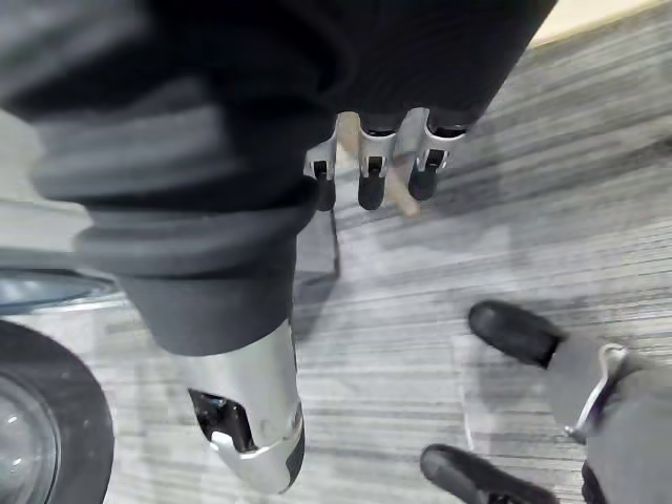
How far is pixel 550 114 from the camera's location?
49.0 cm

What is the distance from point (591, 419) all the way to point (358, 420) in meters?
0.424

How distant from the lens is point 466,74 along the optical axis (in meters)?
0.063

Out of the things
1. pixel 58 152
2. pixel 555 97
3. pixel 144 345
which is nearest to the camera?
pixel 58 152

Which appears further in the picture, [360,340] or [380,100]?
[360,340]

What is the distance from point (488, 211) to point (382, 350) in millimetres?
302

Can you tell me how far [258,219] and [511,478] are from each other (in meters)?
0.618

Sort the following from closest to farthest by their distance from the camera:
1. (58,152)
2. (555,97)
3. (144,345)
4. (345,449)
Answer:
(58,152)
(555,97)
(345,449)
(144,345)

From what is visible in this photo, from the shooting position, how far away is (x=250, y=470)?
9.9 centimetres

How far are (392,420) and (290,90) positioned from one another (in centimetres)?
62.3

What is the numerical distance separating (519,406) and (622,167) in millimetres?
383

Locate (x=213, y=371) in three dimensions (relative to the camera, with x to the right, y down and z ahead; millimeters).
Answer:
(-30, 28, 84)

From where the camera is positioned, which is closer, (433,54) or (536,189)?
(433,54)

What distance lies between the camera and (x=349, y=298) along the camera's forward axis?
620mm

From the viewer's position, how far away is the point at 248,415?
0.292 feet

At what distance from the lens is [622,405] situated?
229 mm

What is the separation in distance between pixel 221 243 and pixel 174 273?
0.036 ft

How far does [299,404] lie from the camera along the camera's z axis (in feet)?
0.343

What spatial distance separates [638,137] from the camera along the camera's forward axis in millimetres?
442

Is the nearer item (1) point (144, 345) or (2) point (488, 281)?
(2) point (488, 281)

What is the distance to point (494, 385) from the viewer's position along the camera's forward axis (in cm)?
50.9

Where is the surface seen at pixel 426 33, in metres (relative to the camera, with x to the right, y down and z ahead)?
(0.016, -0.038, 0.052)

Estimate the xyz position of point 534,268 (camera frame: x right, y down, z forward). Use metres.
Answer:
(0.320, 0.006, 0.490)
